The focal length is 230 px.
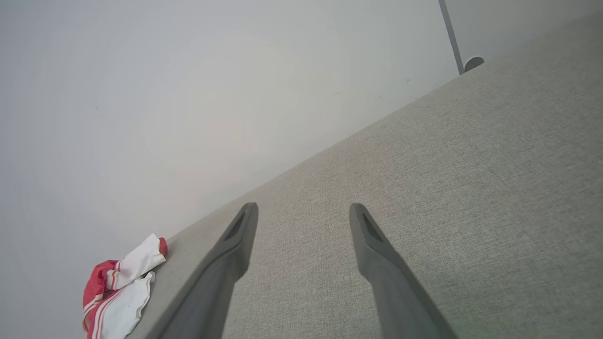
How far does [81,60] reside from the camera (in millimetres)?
522

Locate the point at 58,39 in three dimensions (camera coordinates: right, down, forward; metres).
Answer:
(-0.545, -0.292, 0.497)

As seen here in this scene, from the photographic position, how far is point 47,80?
55.0cm

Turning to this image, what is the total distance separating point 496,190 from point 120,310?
0.572 metres

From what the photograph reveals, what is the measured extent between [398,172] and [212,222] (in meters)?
0.370

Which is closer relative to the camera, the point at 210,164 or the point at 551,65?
the point at 551,65

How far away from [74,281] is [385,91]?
4.117ft

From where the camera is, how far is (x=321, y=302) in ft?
0.651

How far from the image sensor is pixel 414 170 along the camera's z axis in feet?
0.795

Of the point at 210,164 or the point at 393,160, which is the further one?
the point at 210,164

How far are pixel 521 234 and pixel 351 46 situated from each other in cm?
45.4

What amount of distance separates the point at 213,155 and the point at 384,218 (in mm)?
541

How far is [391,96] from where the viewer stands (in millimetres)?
540

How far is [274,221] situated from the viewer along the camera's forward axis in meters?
0.325

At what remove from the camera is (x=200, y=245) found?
42.3cm

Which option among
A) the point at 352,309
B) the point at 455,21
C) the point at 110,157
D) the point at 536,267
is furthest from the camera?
the point at 110,157

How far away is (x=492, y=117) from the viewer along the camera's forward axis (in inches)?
9.20

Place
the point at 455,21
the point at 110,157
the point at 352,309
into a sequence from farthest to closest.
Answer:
the point at 110,157 → the point at 455,21 → the point at 352,309

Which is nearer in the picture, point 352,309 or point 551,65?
point 352,309

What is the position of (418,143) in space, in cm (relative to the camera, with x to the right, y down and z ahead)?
(13.7, -2.8, 26.8)

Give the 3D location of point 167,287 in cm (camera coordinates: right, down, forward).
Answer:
(-22.2, 20.0, 38.6)

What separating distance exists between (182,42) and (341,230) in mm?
518

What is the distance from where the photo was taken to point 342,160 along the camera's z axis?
34.2 cm
